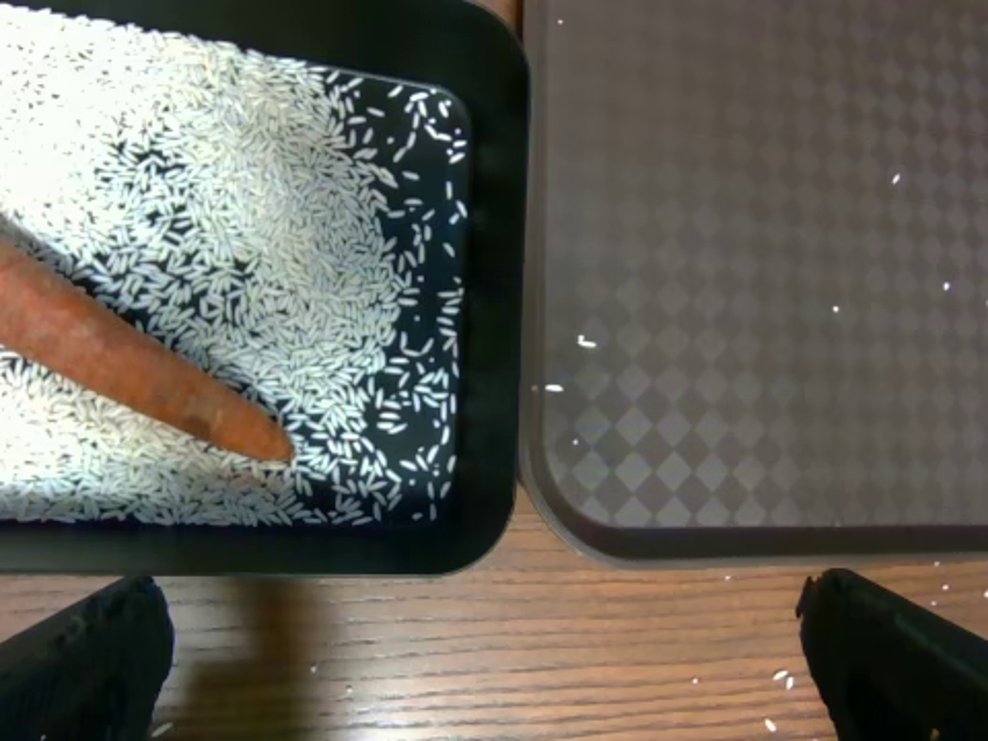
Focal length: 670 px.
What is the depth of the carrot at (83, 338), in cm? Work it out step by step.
Physical span ≈ 2.3 cm
Edge pixels: (62, 376), (102, 307)
Span in pixels = sqrt((102 - 62)^2 + (376 - 307)^2) = 80 px
Distance = focal length * physical span / span in pixels = 670 * 2.3 / 80 = 19.3 cm
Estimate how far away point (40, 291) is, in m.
0.190
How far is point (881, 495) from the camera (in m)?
0.291
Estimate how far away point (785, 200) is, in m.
0.296
